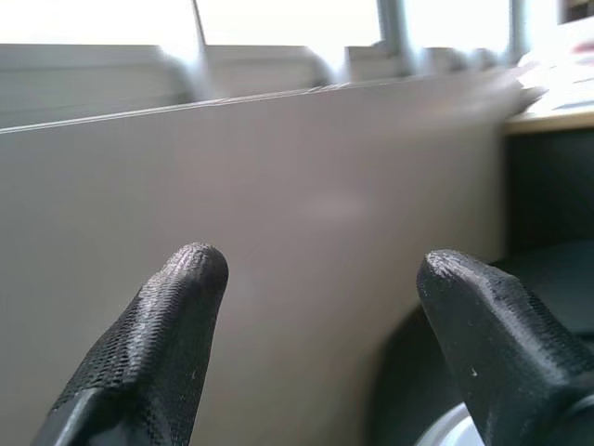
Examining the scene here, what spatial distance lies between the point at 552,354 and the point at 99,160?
201mm

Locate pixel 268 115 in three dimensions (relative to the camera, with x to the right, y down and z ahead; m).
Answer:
(-0.022, -0.077, 0.268)

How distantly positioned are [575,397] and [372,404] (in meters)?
0.301

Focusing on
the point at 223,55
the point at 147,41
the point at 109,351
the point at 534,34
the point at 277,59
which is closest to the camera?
the point at 109,351

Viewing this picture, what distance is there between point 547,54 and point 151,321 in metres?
0.833

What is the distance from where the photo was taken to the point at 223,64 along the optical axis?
1.107 ft

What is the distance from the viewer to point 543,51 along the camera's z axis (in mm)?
674

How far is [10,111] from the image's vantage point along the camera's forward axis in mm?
229

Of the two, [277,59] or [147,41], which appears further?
[277,59]

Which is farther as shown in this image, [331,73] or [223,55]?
[331,73]

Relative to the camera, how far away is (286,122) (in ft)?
0.923

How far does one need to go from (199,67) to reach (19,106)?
12.0cm

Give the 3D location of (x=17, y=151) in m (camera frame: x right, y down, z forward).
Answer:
(-0.126, -0.032, 0.166)

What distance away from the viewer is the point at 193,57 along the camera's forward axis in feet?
0.921

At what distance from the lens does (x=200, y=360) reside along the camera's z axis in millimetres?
78

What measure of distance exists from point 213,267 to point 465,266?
59mm

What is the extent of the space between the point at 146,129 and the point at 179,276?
0.154m

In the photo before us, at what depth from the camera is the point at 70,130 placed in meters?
0.180

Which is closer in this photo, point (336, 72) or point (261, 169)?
point (261, 169)

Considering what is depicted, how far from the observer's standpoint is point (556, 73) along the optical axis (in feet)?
2.166

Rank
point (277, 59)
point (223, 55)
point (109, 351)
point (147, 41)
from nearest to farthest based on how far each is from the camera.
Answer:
point (109, 351) → point (147, 41) → point (223, 55) → point (277, 59)

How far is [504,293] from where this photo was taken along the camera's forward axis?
69 mm

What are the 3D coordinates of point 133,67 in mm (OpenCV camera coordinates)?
(-126, -118, 282)
